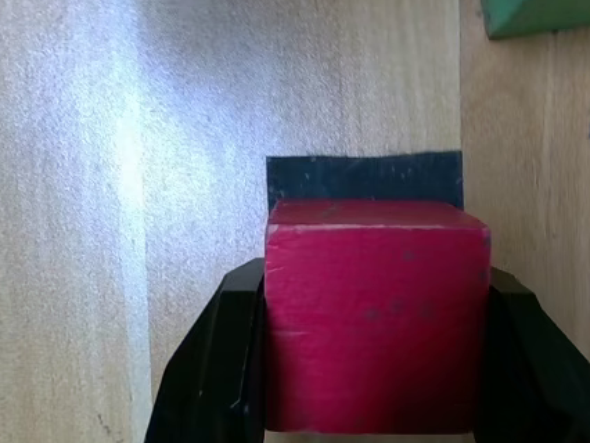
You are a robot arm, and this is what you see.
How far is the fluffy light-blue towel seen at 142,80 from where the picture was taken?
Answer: No fluffy light-blue towel in this image
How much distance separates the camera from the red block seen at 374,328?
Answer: 3.9 inches
